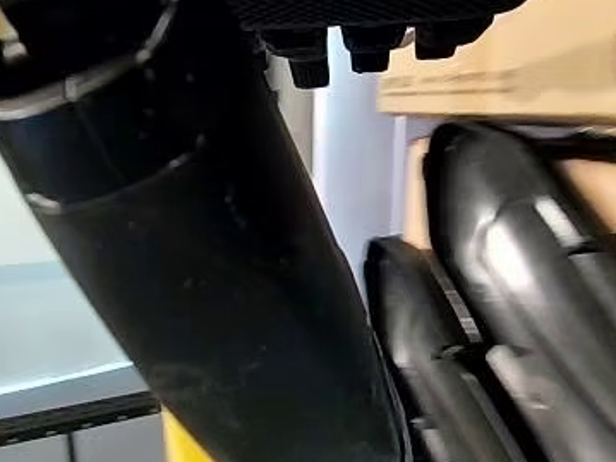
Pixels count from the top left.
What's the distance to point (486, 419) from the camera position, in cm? Somewhere near 38.6 cm.
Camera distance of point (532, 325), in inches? Point (532, 325) sits about 13.3 in away.
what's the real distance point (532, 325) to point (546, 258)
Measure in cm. 4.7 cm
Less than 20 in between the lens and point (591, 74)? Yes
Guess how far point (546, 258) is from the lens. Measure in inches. About 12.7 in from the camera.
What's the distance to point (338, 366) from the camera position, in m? About 0.078 m from the camera.
